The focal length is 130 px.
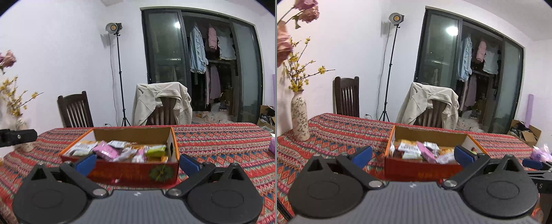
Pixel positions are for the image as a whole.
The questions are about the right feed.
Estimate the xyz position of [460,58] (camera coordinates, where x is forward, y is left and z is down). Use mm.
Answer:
(2456, -1011, -1209)

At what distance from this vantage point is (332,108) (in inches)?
31.06

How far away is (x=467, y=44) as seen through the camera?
2.283 metres

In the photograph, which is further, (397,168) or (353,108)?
(353,108)

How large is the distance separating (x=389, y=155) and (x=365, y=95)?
1.213m

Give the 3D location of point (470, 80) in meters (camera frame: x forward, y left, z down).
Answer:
(3.140, -1.540, -0.908)

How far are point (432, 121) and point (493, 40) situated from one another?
2.540 metres

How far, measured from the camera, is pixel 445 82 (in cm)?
210.2

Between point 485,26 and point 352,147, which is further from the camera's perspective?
point 485,26

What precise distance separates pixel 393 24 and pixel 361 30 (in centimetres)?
74.7

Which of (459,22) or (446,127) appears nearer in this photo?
(446,127)

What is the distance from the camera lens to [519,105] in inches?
82.95

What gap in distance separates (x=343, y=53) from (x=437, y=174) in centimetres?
96.9

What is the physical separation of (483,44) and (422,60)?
63.61 inches

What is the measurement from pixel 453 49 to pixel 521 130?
2.161 m

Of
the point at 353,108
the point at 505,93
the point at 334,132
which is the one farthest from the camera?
the point at 505,93

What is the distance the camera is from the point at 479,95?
142.96 inches

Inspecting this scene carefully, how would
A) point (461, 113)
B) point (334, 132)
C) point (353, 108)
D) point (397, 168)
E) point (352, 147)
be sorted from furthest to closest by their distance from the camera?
point (461, 113) → point (353, 108) → point (334, 132) → point (352, 147) → point (397, 168)

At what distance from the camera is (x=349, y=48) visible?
0.839 meters

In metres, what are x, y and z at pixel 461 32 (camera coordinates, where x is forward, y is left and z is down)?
(1.796, -0.836, -1.432)

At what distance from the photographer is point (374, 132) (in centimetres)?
56.7

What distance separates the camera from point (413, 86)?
1.224 metres

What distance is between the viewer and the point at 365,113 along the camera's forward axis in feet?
4.913
